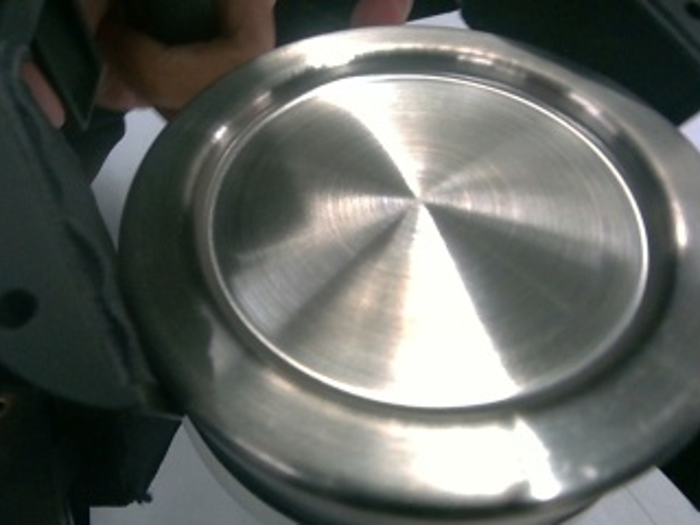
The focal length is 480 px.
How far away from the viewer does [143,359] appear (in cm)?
6.1

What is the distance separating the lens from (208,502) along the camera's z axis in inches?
7.62

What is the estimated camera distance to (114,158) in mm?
367

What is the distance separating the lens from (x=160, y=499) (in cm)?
19.5

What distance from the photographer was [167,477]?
0.201 meters

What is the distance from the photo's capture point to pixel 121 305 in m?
0.064

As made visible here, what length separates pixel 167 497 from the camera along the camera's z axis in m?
0.196
